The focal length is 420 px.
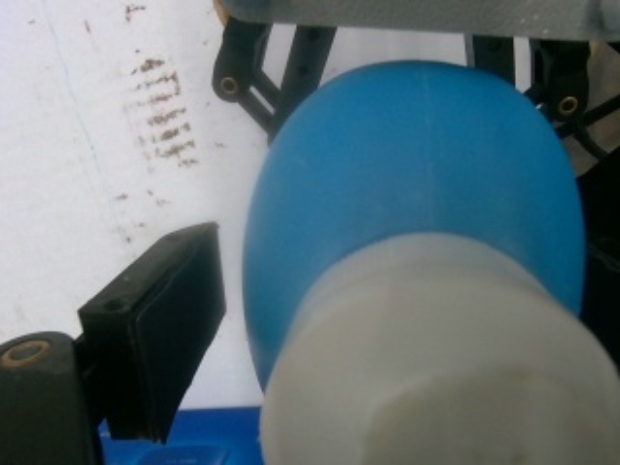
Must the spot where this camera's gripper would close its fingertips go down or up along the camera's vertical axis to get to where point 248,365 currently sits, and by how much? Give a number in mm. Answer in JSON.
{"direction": "down", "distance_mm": 96}

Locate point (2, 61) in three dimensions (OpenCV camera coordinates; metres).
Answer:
(-0.208, -0.117, 0.301)

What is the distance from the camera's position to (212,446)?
30.6cm

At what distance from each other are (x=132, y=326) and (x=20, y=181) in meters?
0.318

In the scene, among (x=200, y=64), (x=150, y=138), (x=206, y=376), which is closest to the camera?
(x=200, y=64)

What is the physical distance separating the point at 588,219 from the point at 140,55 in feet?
1.390

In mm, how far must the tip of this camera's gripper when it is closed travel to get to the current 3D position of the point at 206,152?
208

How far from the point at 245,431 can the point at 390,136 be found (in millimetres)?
299

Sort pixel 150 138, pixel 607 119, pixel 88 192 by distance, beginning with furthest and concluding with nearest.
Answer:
pixel 607 119 > pixel 88 192 > pixel 150 138

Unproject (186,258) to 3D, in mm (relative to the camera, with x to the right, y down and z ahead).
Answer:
(-26, 6, 91)

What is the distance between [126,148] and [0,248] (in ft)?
0.466

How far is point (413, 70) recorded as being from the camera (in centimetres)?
7.7

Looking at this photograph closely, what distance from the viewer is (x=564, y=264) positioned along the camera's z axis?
7.1 cm

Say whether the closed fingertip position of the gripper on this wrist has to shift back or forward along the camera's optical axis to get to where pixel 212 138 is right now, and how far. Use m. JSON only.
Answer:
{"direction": "forward", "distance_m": 0.174}

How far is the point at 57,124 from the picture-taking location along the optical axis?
306 mm

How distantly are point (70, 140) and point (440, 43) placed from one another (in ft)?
0.845

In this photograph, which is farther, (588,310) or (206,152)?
(206,152)

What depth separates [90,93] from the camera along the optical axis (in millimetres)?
295

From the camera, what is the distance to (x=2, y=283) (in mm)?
355

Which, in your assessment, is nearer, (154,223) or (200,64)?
(200,64)

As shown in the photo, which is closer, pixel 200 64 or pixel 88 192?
pixel 200 64

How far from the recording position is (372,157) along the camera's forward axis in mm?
70

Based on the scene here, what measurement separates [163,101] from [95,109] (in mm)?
50

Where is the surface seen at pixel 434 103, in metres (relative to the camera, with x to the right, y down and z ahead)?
(0.022, -0.022, 0.072)

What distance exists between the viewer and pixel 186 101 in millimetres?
283

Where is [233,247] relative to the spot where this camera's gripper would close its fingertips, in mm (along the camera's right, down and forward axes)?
(-72, 3, 193)

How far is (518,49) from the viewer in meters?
0.235
